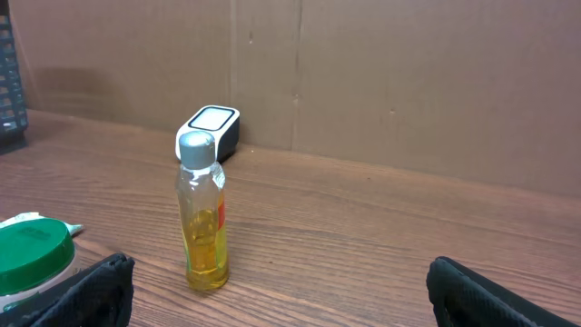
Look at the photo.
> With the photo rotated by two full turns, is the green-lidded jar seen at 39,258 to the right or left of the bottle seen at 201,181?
Left
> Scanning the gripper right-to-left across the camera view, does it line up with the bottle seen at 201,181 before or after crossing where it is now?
After
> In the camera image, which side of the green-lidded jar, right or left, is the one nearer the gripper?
Right
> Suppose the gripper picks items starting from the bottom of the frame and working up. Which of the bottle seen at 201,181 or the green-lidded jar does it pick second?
The bottle
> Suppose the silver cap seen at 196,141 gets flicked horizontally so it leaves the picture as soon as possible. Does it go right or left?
Left
